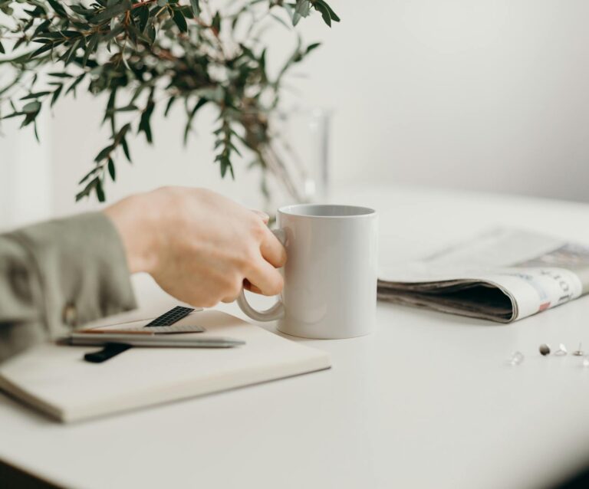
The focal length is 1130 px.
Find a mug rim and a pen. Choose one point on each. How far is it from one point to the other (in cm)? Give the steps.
Mug rim: at (353, 208), depth ~ 91.1 cm
Pen: at (149, 340), depth ~ 79.8 cm
Difference across the image ~ 17.9 cm
Depth difference = 91.1 - 79.8 = 11.3 cm
Total distance = sqrt(difference across the image**2 + depth difference**2) = sqrt(17.9**2 + 11.3**2) = 21.2 cm
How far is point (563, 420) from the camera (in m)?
0.74
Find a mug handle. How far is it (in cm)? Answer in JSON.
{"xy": [275, 307], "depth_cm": 88.1}
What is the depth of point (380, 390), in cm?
77.3
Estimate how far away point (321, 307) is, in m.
0.86
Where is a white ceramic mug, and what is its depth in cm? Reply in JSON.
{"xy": [325, 271], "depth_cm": 85.6}
